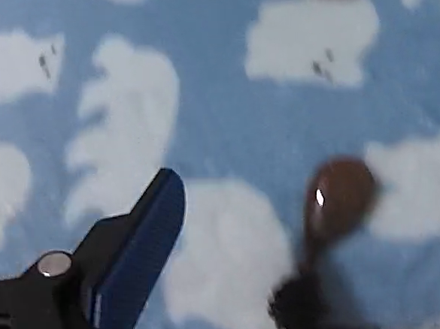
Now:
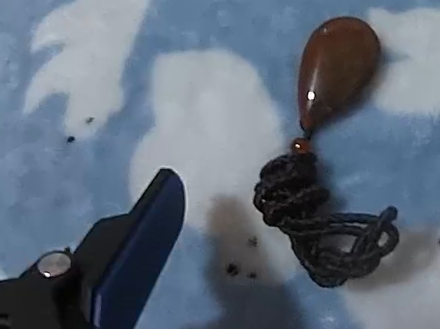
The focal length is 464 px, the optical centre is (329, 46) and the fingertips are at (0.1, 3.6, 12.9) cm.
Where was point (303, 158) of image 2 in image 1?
[307, 277]
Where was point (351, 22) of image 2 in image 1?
[349, 161]
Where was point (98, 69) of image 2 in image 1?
[129, 189]
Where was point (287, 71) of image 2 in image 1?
[294, 203]
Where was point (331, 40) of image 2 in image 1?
[331, 177]
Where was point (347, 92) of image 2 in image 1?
[345, 219]
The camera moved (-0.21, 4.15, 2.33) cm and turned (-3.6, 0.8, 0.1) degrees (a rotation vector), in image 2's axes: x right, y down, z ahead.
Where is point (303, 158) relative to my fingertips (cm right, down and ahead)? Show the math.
In image 1: (307, 277)
Lens distortion: too large to triangulate
Depth by eye ≈ 13.5 cm
Right of the camera = (x - centre x) × depth / focal length = (303 - 329) × 13.5 / 464 = -0.8 cm
Down from the camera = (y - centre y) × depth / focal length = (158 - 46) × 13.5 / 464 = 3.3 cm
From the fingertips = (right, down, depth) - fingertips = (-0.8, 3.3, 13.5) - (0.1, 3.6, 12.9) = (-0.9, -0.3, 0.6) cm
Would closing now pinch that exact spot? maybe
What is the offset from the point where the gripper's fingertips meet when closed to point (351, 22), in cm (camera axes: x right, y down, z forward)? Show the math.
In image 1: (349, 161)
Lens distortion: small
Without the rotation = (349, 161) rotated by (3.6, -0.8, -0.1) degrees = (342, 130)
Disparity in y = 130 - 22 = 108 px
Pixels from centre = 130 - 46 = 84 px
Depth = (focal length × move down - pixels from centre × move ahead) / disparity = (464 × 4.15 - 84 × 2.33) / 108 = (1925.6 - 195.72) / 108 = 1729.88 / 108 = 16.0 cm
Right of the camera = (x - centre x) × depth / focal length = (351 - 329) × 16.0 / 464 = 0.8 cm
Down from the camera = (y - centre y) × depth / focal length = (22 - 46) × 16.0 / 464 = -0.8 cm
From the fingertips = (right, down, depth) - fingertips = (0.8, -0.8, 16.0) - (0.1, 3.6, 12.9) = (0.7, -4.4, 3.1) cm
Would closing now pinch that exact spot? no
